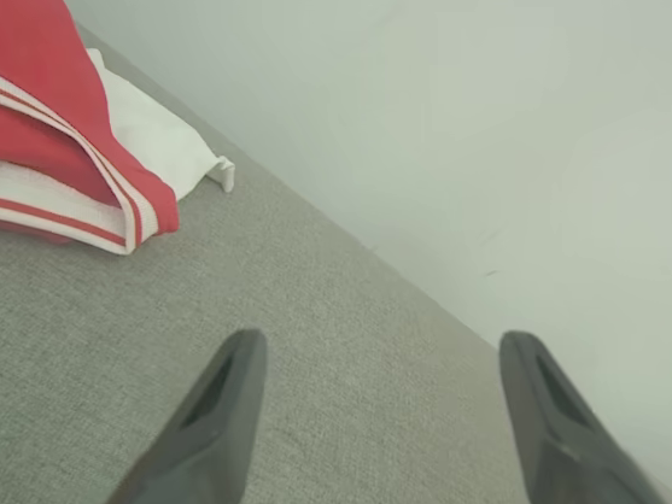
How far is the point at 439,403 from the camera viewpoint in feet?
1.166

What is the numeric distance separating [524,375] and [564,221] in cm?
59.2

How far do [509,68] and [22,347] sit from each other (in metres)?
0.514

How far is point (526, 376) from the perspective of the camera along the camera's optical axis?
0.093m

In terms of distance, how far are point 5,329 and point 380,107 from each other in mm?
464

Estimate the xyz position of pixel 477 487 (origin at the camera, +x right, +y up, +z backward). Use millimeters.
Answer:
(80, -134, -315)

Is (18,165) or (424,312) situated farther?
(424,312)

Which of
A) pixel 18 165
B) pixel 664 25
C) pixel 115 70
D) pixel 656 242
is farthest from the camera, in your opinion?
pixel 656 242

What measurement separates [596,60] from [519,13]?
0.290 feet

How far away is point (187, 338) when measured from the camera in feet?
0.854

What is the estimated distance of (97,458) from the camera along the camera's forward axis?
196 mm

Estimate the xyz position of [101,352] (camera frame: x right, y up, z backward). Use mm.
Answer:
(-91, -39, -228)

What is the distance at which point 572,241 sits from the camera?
64.9 cm

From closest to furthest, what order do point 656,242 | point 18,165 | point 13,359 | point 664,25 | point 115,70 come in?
point 13,359
point 18,165
point 115,70
point 664,25
point 656,242

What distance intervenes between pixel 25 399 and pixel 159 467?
149 mm

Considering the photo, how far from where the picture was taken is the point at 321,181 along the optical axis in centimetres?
64.7

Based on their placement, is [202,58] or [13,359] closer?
[13,359]

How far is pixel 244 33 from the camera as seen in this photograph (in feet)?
1.948

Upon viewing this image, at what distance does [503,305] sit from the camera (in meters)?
0.689

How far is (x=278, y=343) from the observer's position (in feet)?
0.968

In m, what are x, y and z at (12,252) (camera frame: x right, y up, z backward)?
(-0.128, -0.001, -0.237)

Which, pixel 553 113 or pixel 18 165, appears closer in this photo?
pixel 18 165

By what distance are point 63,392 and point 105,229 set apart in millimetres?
75
